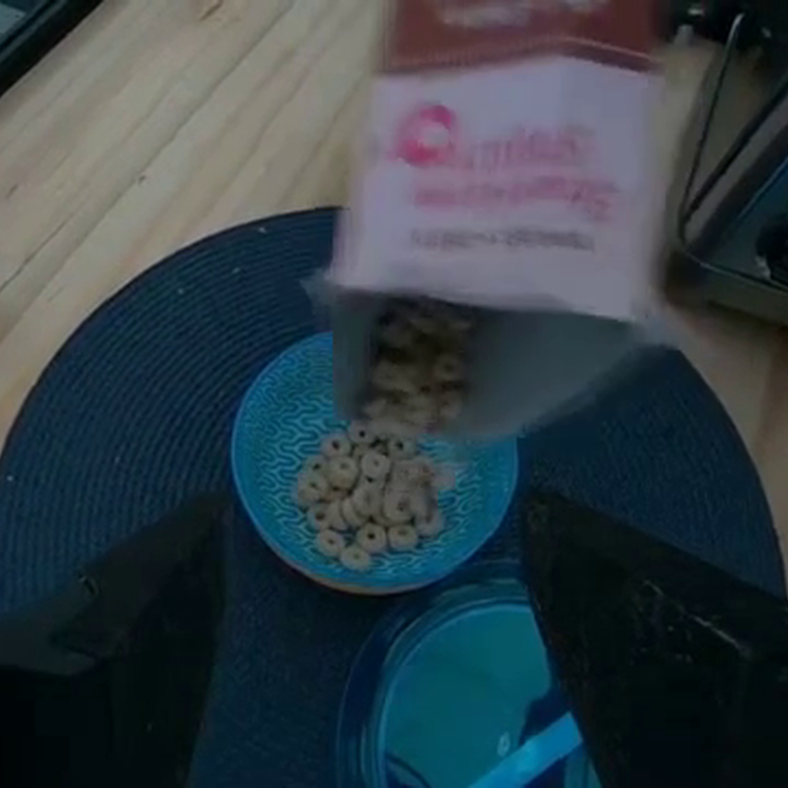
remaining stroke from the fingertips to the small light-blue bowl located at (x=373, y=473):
0.169 meters
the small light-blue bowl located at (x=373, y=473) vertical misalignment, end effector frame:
down by 0.074 meters
